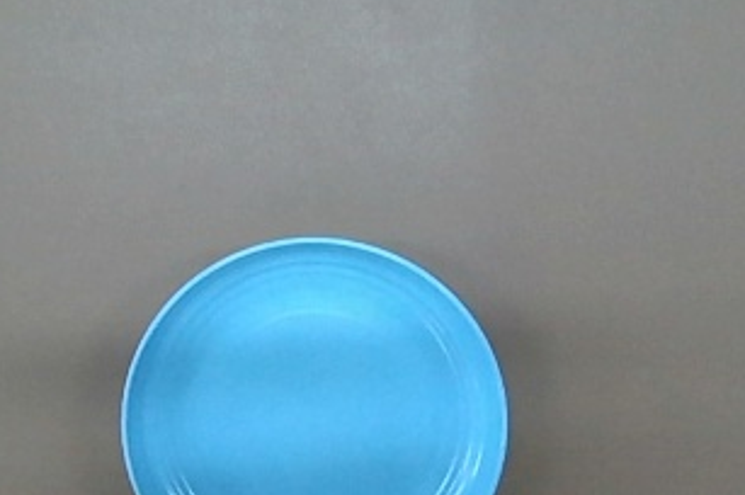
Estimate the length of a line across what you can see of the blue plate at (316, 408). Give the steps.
Real span ≈ 19.7 cm
Edge pixels: (122, 424), (505, 424)
Span in the image = 505 - 122 = 383 px
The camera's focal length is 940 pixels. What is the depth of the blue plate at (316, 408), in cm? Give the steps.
Depth = focal length × real span / span in the image = 940 × 19.7 / 383 = 48.3 cm
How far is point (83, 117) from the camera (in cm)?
48.3
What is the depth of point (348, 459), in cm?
50.6
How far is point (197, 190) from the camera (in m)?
0.49
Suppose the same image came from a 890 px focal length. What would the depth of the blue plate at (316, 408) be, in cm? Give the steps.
Depth = focal length × real span / span in the image = 890 × 19.7 / 383 = 45.8 cm
